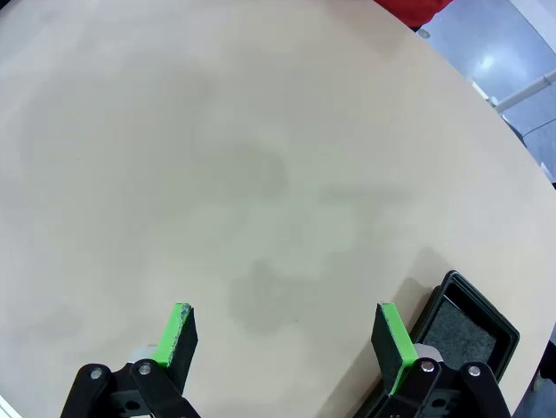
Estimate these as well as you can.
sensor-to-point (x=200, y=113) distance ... 0.267 metres
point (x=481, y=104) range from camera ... 0.334 metres
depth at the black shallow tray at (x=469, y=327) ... 0.264 metres
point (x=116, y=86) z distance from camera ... 0.257 metres
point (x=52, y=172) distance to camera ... 0.235 metres
